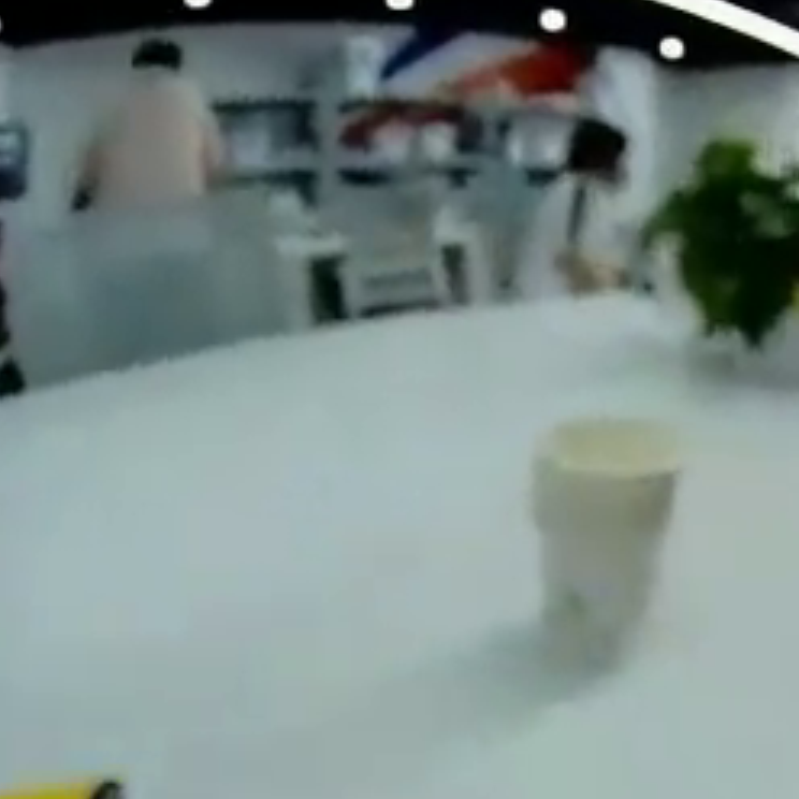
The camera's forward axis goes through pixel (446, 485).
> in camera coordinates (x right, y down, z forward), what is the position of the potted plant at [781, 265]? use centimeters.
32.6, -26.1, 70.8
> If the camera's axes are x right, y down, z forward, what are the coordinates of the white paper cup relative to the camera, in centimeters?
4.5, -0.9, 29.5
